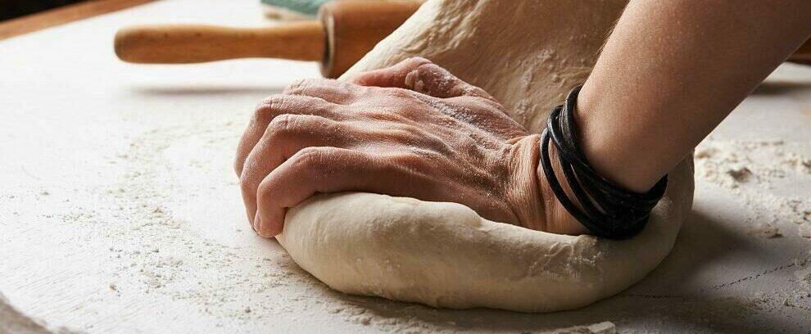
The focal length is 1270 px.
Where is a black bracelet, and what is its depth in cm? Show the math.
Location: (591, 186)
Opposite edges: (547, 120), (634, 233)
Size in the image = √((634 - 547)² + (233 - 120)²) = 143 px
Physical size ≈ 6.5 cm
Distance from the camera = focal length · physical size / size in the image = 1270 · 6.5 / 143 = 57.7 cm
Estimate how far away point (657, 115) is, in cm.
53.5
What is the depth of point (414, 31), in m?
0.746
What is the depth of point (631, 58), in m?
0.538
